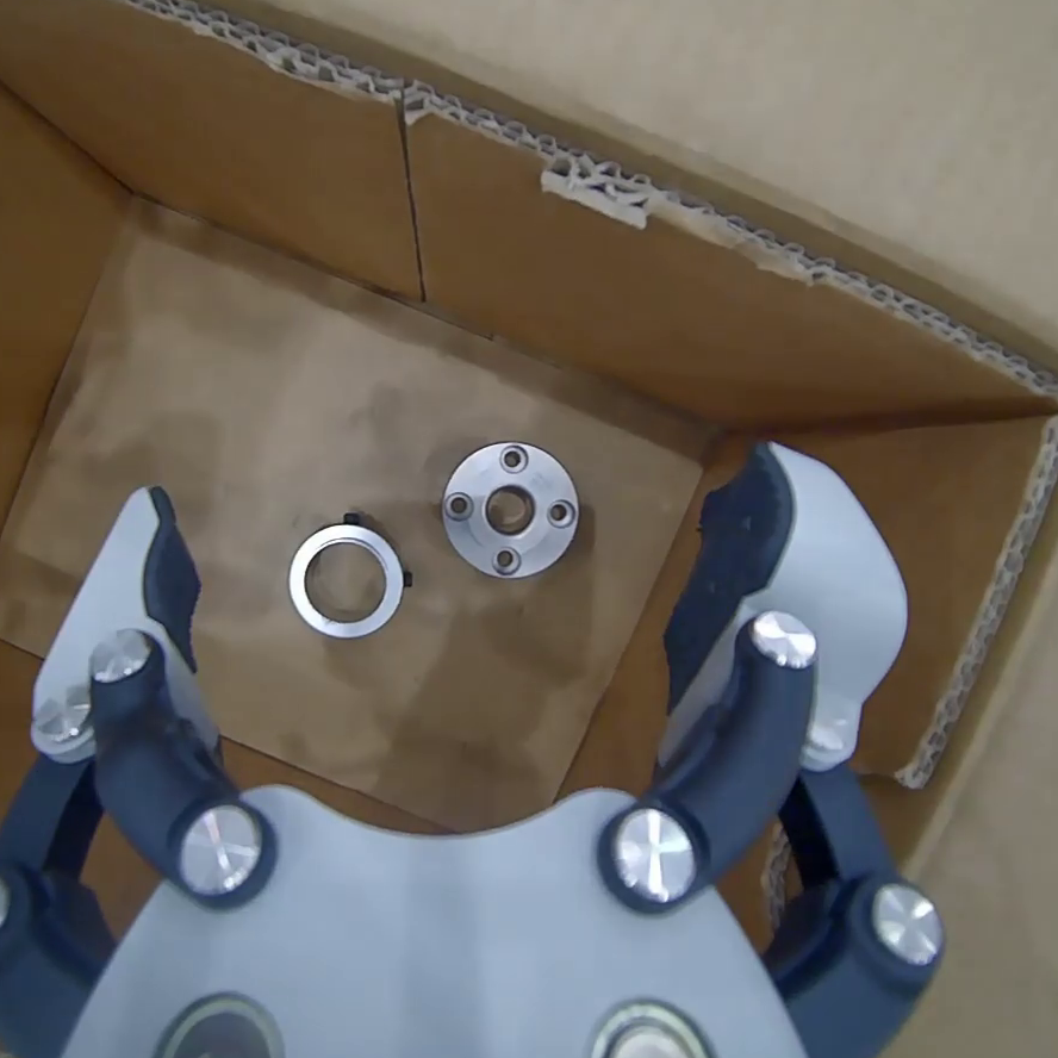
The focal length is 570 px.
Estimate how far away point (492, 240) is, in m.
0.15
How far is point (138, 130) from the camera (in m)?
0.17
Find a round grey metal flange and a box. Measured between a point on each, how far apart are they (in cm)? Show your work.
Round grey metal flange: pixel (508, 506), depth ≈ 24.3 cm
Box: pixel (265, 192), depth ≈ 18.5 cm
Difference in the image plane ≈ 13.8 cm
Depth difference = 24.3 - 18.5 = 5.8 cm
Distance = √(difference in the image plane² + depth difference²) = √(13.8² + 5.8²) = 15.0 cm
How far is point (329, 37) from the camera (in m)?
0.10
